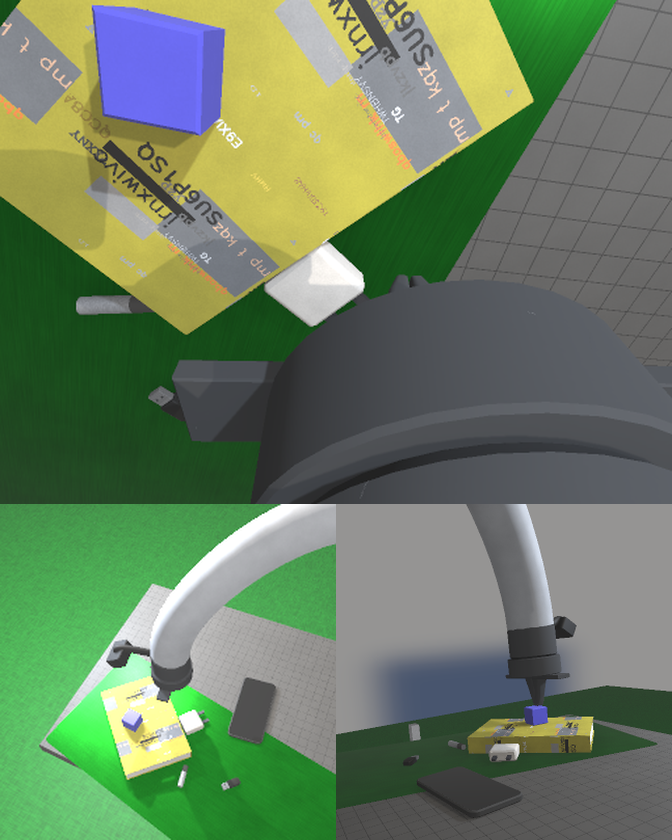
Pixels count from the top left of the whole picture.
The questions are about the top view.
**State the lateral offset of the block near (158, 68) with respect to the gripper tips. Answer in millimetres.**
left 78 mm

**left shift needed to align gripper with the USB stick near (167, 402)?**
yes

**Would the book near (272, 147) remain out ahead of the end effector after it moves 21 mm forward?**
yes

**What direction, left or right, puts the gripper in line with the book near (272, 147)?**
left

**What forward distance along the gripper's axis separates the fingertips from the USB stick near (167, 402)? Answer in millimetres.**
67 mm

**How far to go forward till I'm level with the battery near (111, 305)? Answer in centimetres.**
6.5 cm

